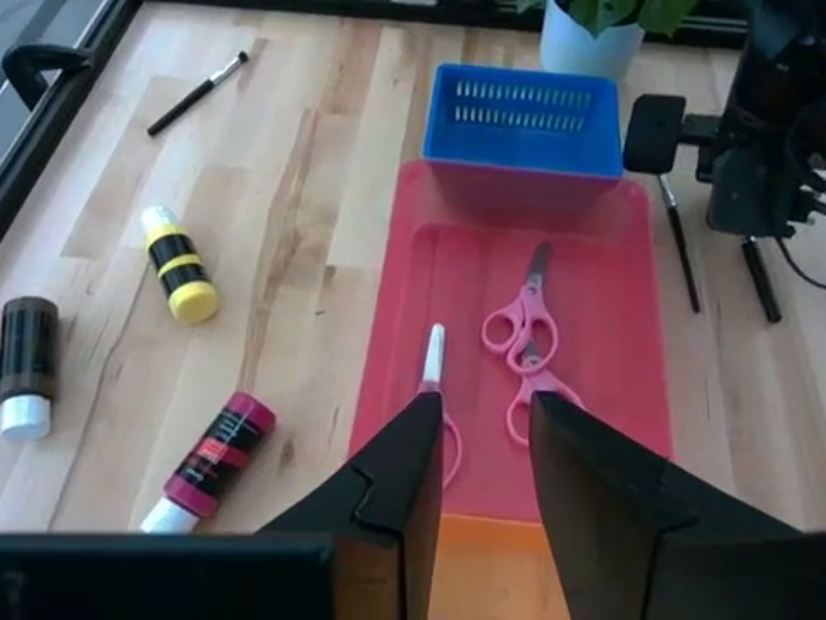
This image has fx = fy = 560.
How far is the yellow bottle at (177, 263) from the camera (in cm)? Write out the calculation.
Actual span ~ 3.2 cm
Opposite edges: (156, 274), (196, 254)
Span in the image = sqrt((196 - 156)**2 + (274 - 254)**2) = 45 px
Depth = focal length * actual span / span in the image = 560 * 3.2 / 45 = 39.8 cm
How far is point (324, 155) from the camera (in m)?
0.51
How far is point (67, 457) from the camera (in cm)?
37.4
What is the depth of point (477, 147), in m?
0.51
